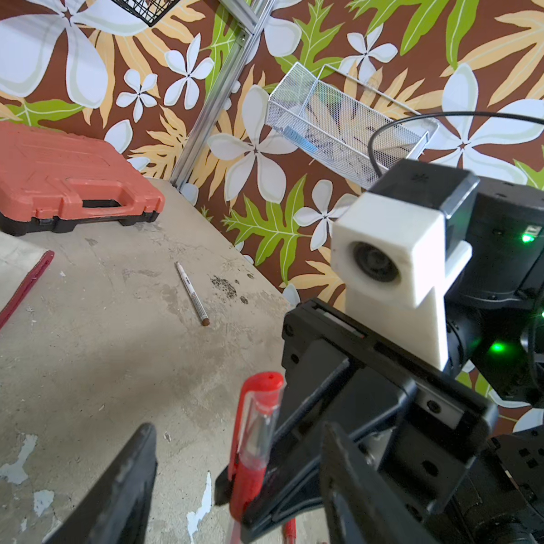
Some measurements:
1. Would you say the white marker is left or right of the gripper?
left
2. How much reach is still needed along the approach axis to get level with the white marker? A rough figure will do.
0.37 meters
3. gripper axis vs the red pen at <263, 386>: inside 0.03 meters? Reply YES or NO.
YES
